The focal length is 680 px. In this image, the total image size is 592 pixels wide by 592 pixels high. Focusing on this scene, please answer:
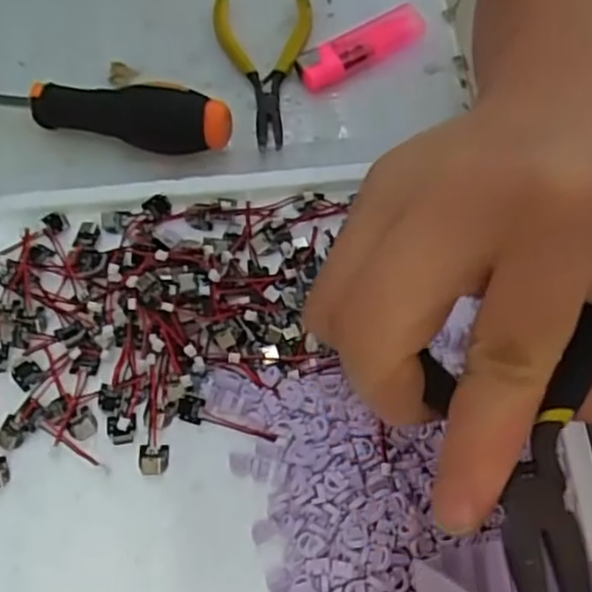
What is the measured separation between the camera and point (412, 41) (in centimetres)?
41.5

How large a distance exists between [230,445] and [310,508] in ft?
0.153

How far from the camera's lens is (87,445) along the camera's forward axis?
297 mm

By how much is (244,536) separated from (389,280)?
0.158 meters

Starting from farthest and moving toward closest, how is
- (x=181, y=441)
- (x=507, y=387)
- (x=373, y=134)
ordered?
(x=373, y=134), (x=181, y=441), (x=507, y=387)

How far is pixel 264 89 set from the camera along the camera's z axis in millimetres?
401

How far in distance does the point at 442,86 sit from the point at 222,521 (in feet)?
0.886

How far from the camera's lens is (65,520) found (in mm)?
285

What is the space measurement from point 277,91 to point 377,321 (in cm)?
26.1

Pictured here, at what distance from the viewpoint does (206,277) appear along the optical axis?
317 millimetres

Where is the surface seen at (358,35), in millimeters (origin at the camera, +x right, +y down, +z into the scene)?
(36, -142, 401)

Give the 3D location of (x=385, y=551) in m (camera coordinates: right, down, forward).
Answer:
(0.035, 0.101, 0.258)

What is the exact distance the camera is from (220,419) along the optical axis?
0.983ft

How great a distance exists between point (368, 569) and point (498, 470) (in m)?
0.128

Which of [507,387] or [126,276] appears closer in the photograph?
[507,387]

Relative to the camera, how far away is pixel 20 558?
0.278 m

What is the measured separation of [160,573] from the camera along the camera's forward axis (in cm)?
27.2

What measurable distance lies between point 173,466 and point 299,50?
0.249 m

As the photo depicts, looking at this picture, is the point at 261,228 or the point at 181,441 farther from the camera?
the point at 261,228

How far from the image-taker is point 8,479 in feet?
0.961

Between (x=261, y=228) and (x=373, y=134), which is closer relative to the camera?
(x=261, y=228)

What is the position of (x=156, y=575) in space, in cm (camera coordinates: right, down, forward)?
(-5.7, 11.5, 27.1)

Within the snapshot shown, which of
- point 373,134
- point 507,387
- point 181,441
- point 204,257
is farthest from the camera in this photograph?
point 373,134
